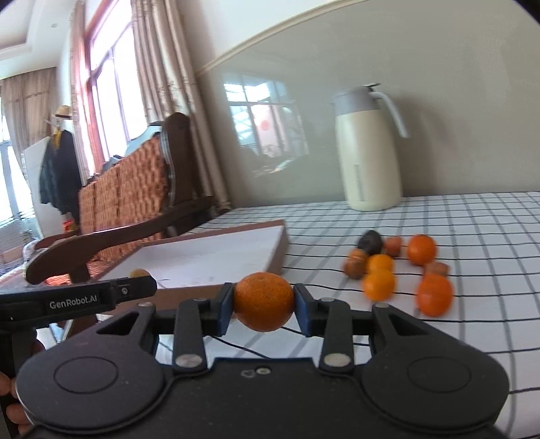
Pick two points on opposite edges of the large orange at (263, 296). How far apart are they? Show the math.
Real size ≈ 3.0 cm
Opposite edges: (263, 272), (263, 331)
Size in pixels = 331 − 272 = 59 px
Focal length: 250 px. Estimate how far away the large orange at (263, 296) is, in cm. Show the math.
Distance = focal length × real size / size in pixels = 250 × 3.0 / 59 = 12.7 cm
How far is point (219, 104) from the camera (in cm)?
82.3
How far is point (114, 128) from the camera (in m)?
1.584
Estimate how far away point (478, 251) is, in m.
0.248
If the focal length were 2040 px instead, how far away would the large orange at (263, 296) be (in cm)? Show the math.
Distance = focal length × real size / size in pixels = 2040 × 3.0 / 59 = 103.7 cm
